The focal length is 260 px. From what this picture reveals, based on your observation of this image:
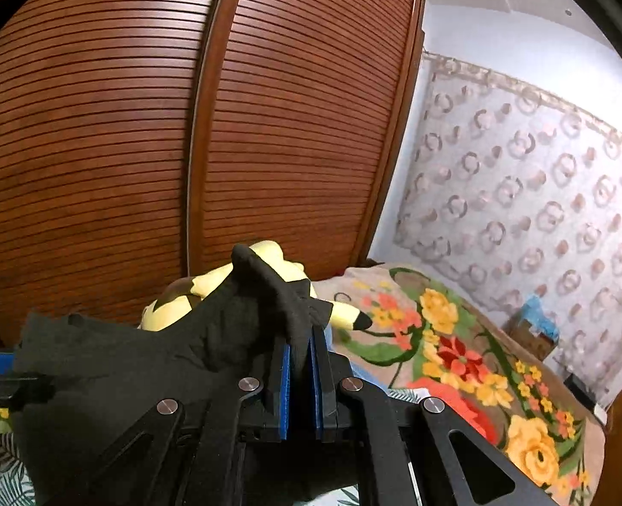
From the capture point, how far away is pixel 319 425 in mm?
64

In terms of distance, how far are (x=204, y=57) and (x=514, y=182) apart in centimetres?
164.7

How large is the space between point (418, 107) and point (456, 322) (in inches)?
58.38

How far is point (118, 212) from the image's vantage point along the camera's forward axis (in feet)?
1.825

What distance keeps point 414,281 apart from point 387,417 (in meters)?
1.012

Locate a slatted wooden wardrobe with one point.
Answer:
(172, 145)

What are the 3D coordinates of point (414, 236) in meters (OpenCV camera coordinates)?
(0.752, -0.122, 1.864)

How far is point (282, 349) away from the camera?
9.7 centimetres

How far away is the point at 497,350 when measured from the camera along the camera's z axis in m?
0.741

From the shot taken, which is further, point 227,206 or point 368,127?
point 368,127

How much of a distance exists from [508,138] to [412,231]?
983 mm

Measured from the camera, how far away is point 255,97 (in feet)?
2.102

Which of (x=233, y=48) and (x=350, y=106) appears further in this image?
(x=350, y=106)

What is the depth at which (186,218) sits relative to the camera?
0.706 m

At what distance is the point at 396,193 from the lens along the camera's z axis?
1.857 m

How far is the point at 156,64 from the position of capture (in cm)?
43.8

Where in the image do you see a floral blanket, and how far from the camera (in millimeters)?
(472, 359), 682 millimeters

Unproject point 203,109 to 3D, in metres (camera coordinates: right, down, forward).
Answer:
(-0.262, -0.363, 0.570)

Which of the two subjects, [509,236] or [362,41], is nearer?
[362,41]
